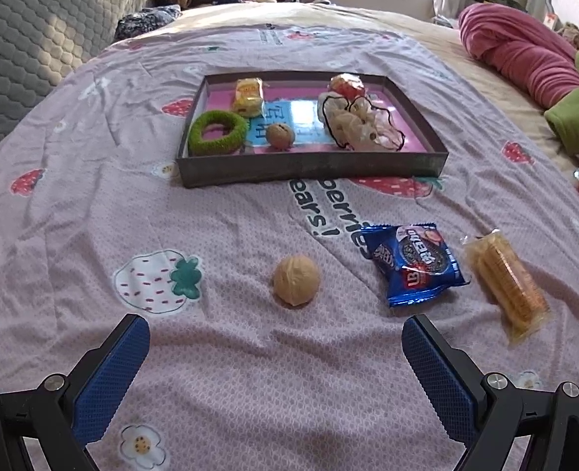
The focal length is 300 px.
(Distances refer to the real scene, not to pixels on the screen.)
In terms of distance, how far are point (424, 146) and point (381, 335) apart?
26.9 cm

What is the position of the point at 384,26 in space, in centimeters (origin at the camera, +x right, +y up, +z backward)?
(39.4, 84.3, -97.1)

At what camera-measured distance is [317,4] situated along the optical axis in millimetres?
1229

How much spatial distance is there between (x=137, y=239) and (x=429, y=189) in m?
0.301

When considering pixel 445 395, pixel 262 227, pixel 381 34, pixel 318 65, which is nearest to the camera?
pixel 445 395

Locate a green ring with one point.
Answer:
(217, 132)

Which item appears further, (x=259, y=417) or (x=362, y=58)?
(x=362, y=58)

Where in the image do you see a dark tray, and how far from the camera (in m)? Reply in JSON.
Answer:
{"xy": [313, 169], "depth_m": 0.308}

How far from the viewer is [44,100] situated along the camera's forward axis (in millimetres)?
447

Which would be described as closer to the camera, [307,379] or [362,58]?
[307,379]

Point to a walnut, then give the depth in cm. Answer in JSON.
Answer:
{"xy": [297, 281], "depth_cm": 20.6}

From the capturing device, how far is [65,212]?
258 millimetres

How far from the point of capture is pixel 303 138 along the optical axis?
14.00 inches

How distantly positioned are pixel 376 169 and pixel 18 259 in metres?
0.392

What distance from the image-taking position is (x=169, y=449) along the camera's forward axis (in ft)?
0.450

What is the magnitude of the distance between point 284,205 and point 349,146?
120 mm

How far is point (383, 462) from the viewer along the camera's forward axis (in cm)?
13.4

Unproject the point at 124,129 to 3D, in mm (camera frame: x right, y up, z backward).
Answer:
(-236, 151, -369)

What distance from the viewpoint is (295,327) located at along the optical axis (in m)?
0.200

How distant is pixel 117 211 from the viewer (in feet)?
0.868

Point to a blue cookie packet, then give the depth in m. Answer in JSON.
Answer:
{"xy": [417, 262], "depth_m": 0.208}
